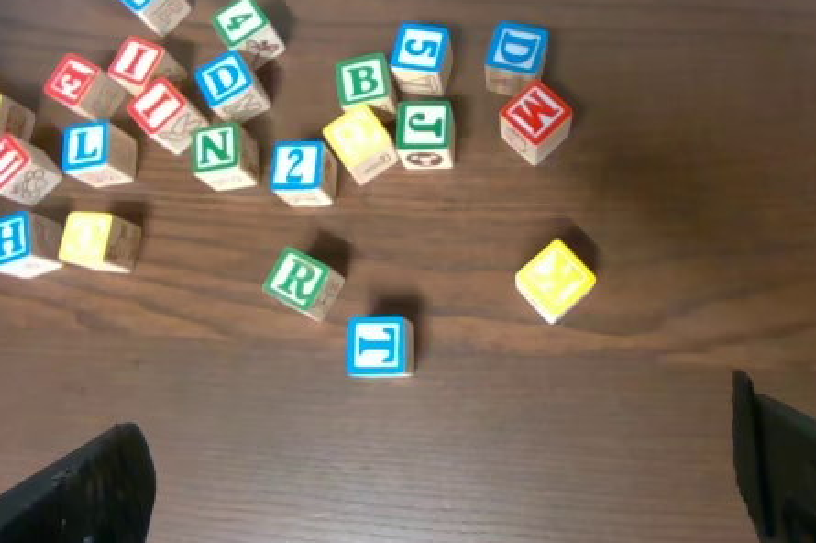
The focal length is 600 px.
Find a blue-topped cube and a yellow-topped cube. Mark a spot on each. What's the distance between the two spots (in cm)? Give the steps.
Blue-topped cube: at (382, 356), depth ≈ 30.8 cm
Yellow-topped cube: at (356, 136), depth ≈ 34.2 cm
Gap in the image plane ≈ 12.1 cm
Depth gap = 34.2 - 30.8 = 3.4 cm
Straight-line distance = √(gap in the image plane² + depth gap²) = √(12.1² + 3.4²) = 12.6 cm
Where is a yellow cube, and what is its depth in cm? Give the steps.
Position in the image: (99, 237)
Edge pixels: (95, 268), (107, 214)
Size in the image = √((107 - 95)² + (268 - 214)²) = 55 px
Actual size ≈ 3.2 cm
Depth = focal length · actual size / size in the image = 600 · 3.2 / 55 = 34.9 cm
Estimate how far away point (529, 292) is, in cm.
31.1
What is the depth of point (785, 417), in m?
0.084
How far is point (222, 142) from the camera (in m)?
0.353
